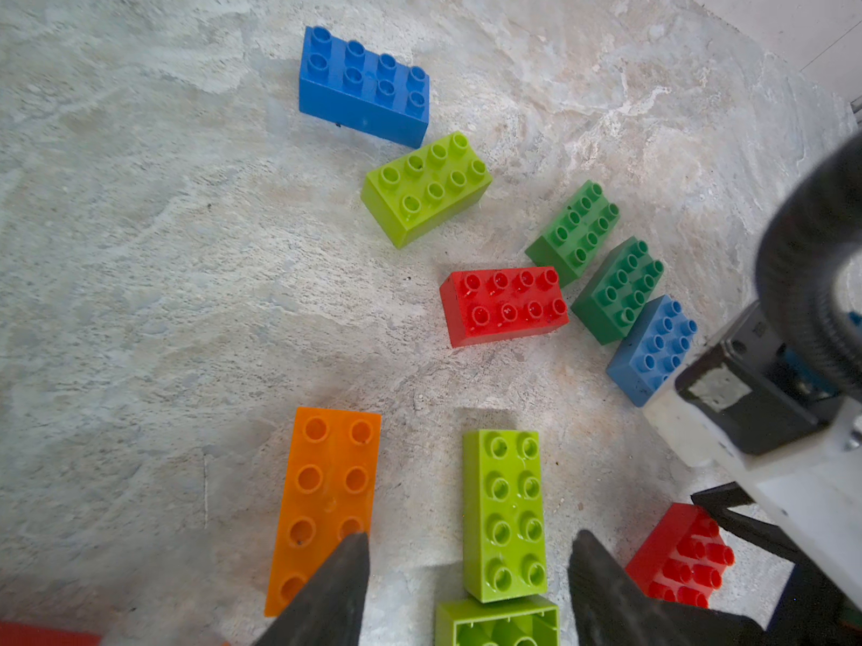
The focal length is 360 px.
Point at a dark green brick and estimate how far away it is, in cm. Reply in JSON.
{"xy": [615, 294], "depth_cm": 20.6}
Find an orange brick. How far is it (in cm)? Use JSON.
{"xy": [335, 442], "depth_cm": 13.1}
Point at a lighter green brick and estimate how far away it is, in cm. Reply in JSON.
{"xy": [432, 182], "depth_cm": 17.4}
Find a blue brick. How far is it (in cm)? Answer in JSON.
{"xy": [360, 90], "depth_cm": 17.6}
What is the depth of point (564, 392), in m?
0.200
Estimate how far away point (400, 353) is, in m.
0.169
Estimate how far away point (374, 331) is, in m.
0.167
